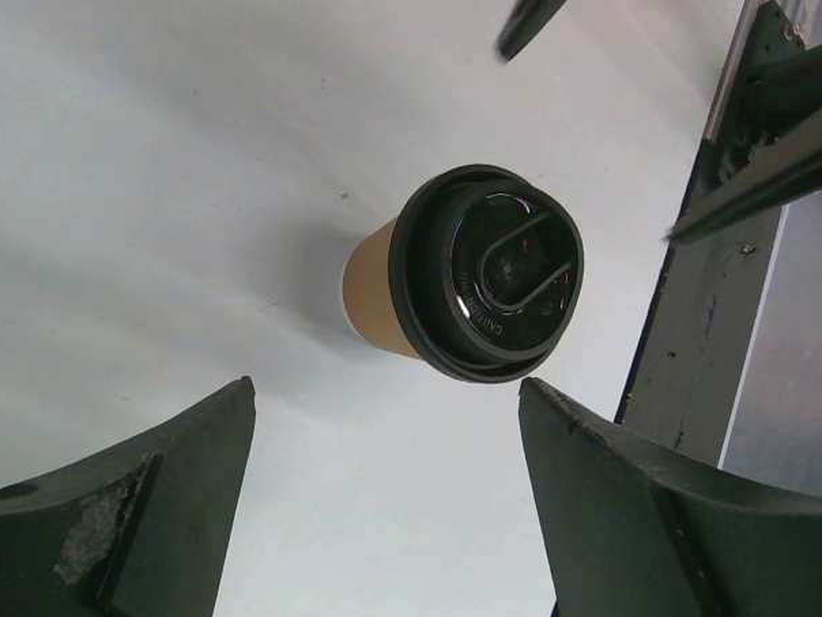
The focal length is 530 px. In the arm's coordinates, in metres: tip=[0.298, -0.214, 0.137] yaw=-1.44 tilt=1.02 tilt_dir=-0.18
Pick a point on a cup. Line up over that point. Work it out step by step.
Cup: at (463, 285)
Going straight down, the gripper lands at: (272, 382)
Gap right in the image ~ 0.042 m
Gap up in the image ~ 0.037 m
Image right, in the arm's axes = (cos(yaw), sin(yaw)) = (cos(-1.44), sin(-1.44)) = (0.130, -0.991)
Image up, in the arm's axes = (-sin(yaw), cos(yaw)) = (0.991, 0.130)
Move = gap right * image right + gap up * image up = 0.042 * (0.130, -0.991) + 0.037 * (0.991, 0.130) = (0.042, -0.037) m
New position = tip + move = (0.298, -0.214) + (0.042, -0.037) = (0.340, -0.251) m
Length of the move = sqrt(0.042**2 + (-0.037)**2) = 0.056 m
Lined up before the move (within 0.02 m)? 0.056 >= 0.02, so no
